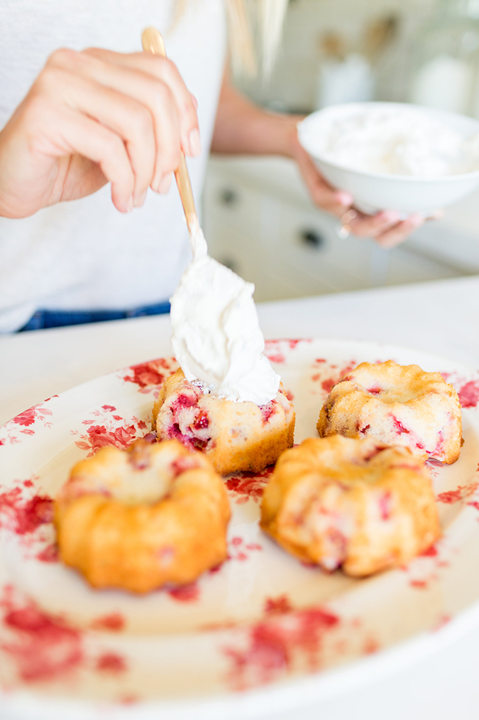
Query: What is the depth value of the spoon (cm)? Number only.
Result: 46.2
